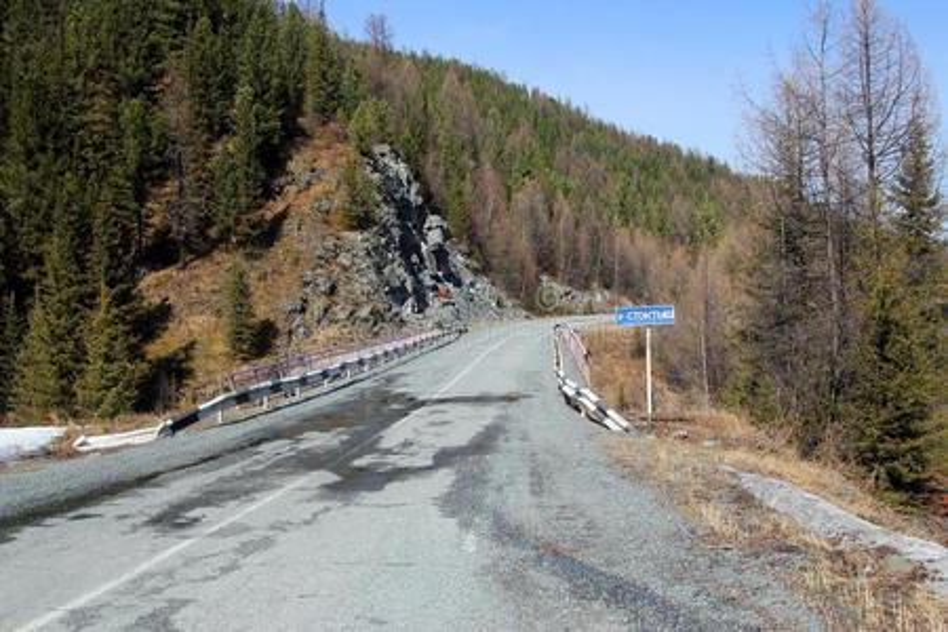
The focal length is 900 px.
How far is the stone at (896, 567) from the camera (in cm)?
747.1
